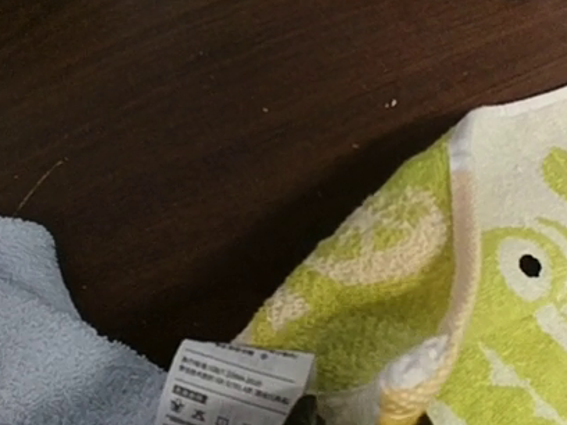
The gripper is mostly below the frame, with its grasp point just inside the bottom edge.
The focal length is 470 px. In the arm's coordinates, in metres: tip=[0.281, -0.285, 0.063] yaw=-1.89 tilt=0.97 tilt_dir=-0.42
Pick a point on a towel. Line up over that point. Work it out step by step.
Towel: pixel (557, 285)
Spot straight below the gripper: (357, 417)
Gap right in the picture ≈ 0.085 m
Gap up in the picture ≈ 0.046 m
Picture right, in the arm's axes = (cos(yaw), sin(yaw)) = (cos(-1.89), sin(-1.89)) = (-0.314, -0.949)
Picture up, in the arm's axes = (-sin(yaw), cos(yaw)) = (0.949, -0.314)
Move = gap right * picture right + gap up * picture up = 0.085 * (-0.314, -0.949) + 0.046 * (0.949, -0.314) = (0.017, -0.095) m
Goal = tip + move = (0.281, -0.285) + (0.017, -0.095) = (0.298, -0.380) m
Length of the move = sqrt(0.017^2 + (-0.095)^2) = 0.097 m
Lined up before moving (within 0.02 m)? 0.097 >= 0.02, so no
